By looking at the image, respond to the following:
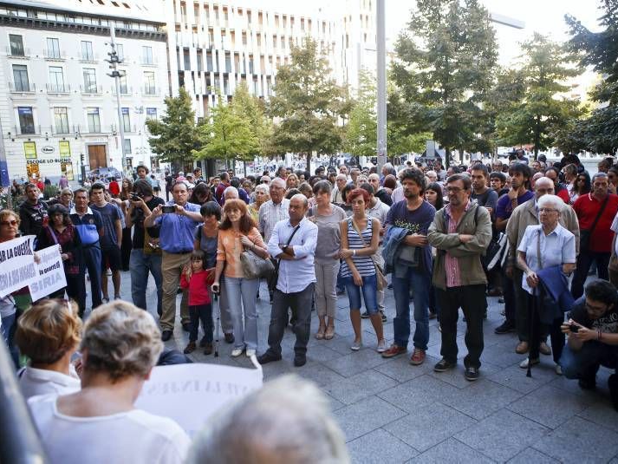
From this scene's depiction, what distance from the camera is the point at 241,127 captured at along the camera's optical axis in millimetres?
32876

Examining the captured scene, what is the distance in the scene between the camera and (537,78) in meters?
22.9

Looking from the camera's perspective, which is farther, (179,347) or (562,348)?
(179,347)

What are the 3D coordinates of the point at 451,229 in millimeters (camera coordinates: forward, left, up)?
(4926, -1469, 27)

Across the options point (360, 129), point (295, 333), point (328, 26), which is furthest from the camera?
point (328, 26)

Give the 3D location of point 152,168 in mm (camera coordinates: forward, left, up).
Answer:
(52805, 17060, 6924)

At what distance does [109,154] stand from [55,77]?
9.00m

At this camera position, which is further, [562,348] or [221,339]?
[221,339]

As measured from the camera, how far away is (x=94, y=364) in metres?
1.78

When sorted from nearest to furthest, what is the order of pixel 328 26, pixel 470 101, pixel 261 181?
pixel 261 181 → pixel 470 101 → pixel 328 26

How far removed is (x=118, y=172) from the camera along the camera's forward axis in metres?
40.7

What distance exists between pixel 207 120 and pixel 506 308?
31.7 metres

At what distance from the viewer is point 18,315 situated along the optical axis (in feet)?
17.4

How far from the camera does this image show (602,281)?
4.17 metres

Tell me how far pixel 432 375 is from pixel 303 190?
4.31 meters

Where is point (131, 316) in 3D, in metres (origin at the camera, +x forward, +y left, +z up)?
(1.92, 0.71, -0.34)

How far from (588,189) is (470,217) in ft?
13.8

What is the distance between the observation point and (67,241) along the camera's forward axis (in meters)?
6.62

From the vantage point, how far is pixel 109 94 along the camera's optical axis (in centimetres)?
5164

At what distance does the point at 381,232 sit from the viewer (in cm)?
649

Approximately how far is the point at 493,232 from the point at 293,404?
21.9 ft

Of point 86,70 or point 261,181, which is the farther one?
point 86,70

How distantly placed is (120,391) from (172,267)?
4.69 m
